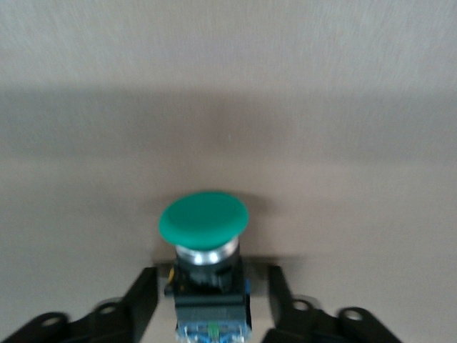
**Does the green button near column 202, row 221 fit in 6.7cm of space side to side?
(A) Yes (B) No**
(A)

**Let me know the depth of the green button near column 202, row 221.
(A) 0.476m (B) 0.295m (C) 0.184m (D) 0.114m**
(D)

